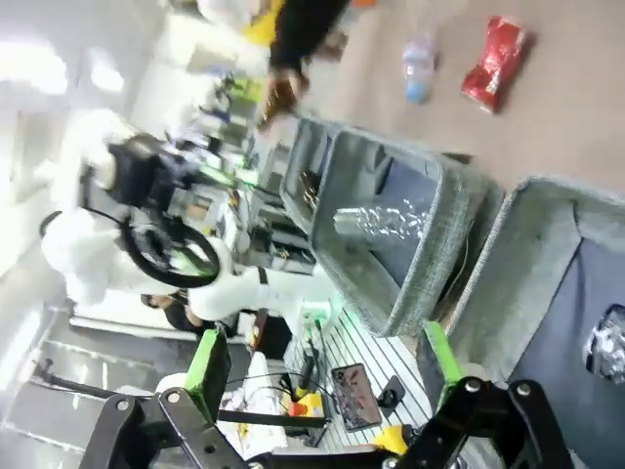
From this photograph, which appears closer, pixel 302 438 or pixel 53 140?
pixel 302 438

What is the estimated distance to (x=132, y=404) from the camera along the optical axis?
0.09m

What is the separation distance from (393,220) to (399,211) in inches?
0.74

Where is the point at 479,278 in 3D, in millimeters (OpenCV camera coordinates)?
(144, 32, 281)

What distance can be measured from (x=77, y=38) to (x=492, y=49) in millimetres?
3421

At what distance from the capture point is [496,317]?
309 millimetres

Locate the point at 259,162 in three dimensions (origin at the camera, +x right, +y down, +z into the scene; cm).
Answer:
(-36.5, -53.7, 235.0)

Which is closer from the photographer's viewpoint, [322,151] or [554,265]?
[554,265]

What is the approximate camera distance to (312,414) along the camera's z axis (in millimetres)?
847

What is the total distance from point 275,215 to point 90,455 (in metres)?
2.61

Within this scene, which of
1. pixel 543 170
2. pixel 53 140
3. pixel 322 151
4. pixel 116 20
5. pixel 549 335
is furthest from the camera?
pixel 116 20

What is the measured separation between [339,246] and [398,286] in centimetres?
16.4

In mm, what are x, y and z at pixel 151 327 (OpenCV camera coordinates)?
(-1673, 897, 3338)

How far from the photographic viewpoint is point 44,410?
7.661 ft

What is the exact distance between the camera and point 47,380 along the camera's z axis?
18.65 inches

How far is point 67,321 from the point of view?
310.3 cm

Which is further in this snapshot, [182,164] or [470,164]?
[470,164]

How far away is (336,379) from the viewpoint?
674 mm

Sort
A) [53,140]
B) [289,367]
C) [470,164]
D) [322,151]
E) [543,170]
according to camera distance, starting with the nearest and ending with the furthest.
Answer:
[543,170] → [470,164] → [322,151] → [289,367] → [53,140]

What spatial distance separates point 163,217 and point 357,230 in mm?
288

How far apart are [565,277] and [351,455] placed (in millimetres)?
293

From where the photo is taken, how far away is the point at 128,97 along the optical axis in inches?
167.54

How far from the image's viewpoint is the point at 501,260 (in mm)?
286
